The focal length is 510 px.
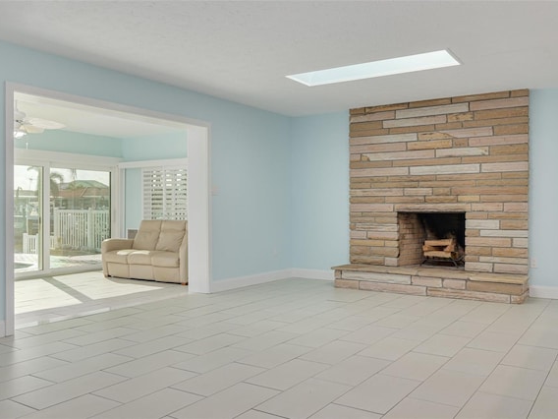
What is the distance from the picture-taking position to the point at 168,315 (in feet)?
16.9

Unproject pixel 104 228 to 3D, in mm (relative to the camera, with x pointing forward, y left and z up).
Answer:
(9924, 3375, -371)

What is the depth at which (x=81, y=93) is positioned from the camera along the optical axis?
4929mm

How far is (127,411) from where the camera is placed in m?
2.66

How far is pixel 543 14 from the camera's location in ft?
12.1

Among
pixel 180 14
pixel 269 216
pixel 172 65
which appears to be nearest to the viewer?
pixel 180 14

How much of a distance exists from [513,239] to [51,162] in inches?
287

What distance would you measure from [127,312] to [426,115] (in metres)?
4.44

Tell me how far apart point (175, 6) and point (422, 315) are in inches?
141

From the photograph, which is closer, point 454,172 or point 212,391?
point 212,391

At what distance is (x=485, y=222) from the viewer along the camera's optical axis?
6249mm

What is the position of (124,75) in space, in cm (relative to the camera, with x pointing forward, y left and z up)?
(535, 161, 140)

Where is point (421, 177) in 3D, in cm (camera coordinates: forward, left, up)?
(674, -191, 43)

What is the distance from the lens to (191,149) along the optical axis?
657 centimetres

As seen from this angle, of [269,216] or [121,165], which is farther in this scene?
[121,165]

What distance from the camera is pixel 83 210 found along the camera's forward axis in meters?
9.43

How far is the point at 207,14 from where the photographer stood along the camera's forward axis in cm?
372

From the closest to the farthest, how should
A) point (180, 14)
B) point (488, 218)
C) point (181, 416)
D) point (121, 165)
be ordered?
point (181, 416) → point (180, 14) → point (488, 218) → point (121, 165)

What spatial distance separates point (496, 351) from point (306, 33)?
113 inches

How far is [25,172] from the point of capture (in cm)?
842

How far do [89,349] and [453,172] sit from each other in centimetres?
477

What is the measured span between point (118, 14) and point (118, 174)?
6.60 meters
